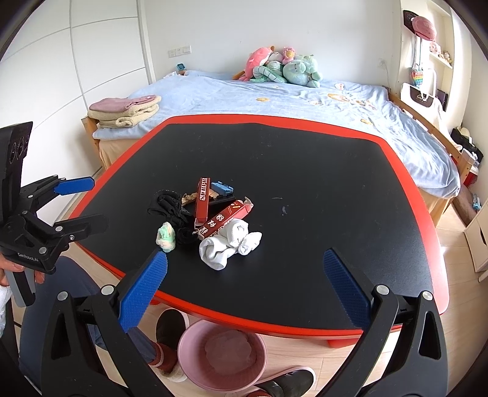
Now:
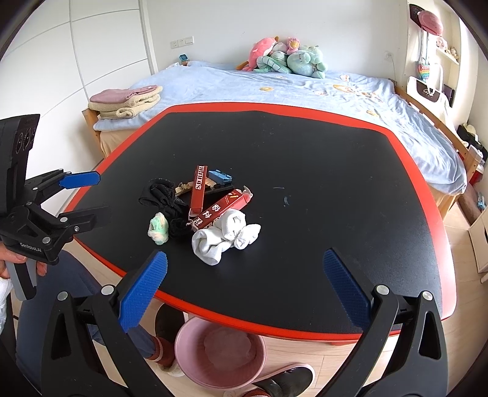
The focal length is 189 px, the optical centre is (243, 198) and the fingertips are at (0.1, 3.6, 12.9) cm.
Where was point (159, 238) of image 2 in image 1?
[167, 246]
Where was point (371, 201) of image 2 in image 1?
[364, 208]
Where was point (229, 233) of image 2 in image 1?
[234, 241]
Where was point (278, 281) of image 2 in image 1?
[278, 284]
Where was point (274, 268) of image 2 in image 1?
[275, 272]
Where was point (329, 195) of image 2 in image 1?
[324, 204]
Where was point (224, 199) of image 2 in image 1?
[227, 209]
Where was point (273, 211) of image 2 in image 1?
[273, 220]
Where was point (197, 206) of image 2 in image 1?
[202, 216]
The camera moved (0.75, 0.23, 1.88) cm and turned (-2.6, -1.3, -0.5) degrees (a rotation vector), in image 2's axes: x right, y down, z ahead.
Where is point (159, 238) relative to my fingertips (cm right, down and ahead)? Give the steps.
Same point in image 1: (167, 246)
Lens distortion: small
Corrected for the turn = (167, 246) rotated by (2.6, 1.3, 0.5) degrees = (172, 236)
Shift in x = 172 − 159 = 13 px
Pixels from centre = 172 − 243 = -71 px
Depth = (focal length × move right − pixels from centre × move ahead) / shift = (189 × 0.75 − (-71) × 1.88) / 13 = (141.75 − (-133.48)) / 13 = 275.23 / 13 = 21.2 cm
Right of the camera ≈ -10.3 cm
Down from the camera ≈ 5.0 cm
Offset = (right, down, depth) − fingertips = (-10.3, 5.0, 21.2) − (0.1, 3.6, 12.9) = (-10.4, 1.4, 8.3) cm
Between the fingers? no
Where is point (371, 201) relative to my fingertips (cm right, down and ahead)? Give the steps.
Same point in image 1: (364, 208)
Lens distortion: too large to triangulate
Estimated depth ≈ 23.4 cm
Right of the camera ≈ 19.1 cm
Down from the camera ≈ 0.5 cm
Offset = (right, down, depth) − fingertips = (19.1, 0.5, 23.4) − (0.1, 3.6, 12.9) = (19.0, -3.1, 10.5) cm
Between the fingers? no
